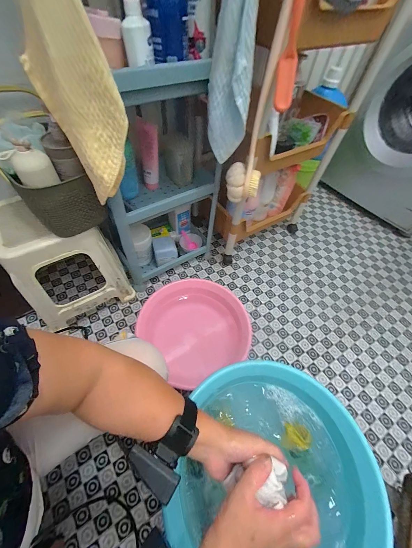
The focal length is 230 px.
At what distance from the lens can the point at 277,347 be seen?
0.815 m

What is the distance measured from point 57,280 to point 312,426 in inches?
37.81

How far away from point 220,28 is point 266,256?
77.8cm

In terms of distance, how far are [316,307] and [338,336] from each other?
130 millimetres

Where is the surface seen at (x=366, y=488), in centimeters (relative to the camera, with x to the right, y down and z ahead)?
(26.1, 35.1, 37.0)

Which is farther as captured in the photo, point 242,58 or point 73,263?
point 73,263

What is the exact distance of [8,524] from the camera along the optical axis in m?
0.236

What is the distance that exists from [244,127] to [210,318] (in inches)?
22.99

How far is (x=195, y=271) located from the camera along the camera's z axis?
97.7cm

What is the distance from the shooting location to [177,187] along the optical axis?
81.7 centimetres

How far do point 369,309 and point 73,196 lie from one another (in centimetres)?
109.7

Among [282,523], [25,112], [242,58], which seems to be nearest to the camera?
[282,523]

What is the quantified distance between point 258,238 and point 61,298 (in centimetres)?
89.1

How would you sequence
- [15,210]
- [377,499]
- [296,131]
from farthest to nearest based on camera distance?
[296,131]
[15,210]
[377,499]

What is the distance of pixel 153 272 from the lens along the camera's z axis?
88.7cm

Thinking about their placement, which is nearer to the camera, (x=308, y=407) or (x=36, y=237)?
(x=308, y=407)

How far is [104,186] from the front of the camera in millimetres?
446

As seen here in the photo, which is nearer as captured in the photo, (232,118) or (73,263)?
(232,118)

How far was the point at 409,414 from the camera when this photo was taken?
0.725 metres

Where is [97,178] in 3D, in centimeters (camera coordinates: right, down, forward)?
(-21.6, -18.8, 44.6)

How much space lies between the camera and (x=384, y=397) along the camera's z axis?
746mm

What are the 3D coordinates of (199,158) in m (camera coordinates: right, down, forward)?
(-0.027, -0.442, 0.880)

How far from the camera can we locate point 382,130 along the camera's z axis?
1.019 metres
